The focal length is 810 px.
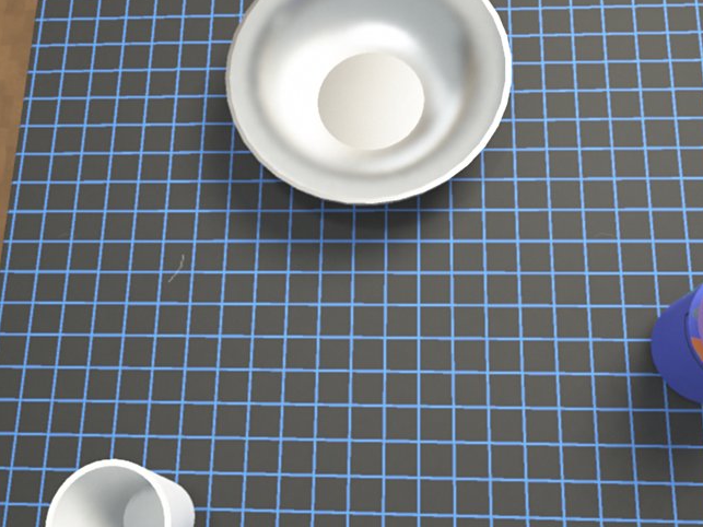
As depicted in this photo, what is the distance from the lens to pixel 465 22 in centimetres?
59.2

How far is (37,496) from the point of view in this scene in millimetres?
554

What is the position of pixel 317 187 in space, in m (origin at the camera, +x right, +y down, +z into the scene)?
(-0.024, -0.053, 0.566)

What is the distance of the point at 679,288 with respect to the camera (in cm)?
56.0

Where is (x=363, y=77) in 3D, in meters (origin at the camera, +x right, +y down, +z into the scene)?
(0.009, -0.141, 0.614)

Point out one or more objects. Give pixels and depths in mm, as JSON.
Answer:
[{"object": "bowl", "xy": [367, 74], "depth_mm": 614}, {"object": "cup", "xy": [116, 522], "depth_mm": 533}]

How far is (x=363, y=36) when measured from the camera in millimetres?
621

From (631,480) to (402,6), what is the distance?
37.3 centimetres

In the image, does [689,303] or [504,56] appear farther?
[504,56]

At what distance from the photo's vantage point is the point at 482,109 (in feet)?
1.886

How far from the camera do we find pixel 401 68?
61.3 centimetres

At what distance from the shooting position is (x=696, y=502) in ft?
1.718

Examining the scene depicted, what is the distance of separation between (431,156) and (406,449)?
206 millimetres

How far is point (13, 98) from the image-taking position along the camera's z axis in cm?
170.0

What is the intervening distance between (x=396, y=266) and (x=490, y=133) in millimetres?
113

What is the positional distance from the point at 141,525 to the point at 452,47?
0.401 m
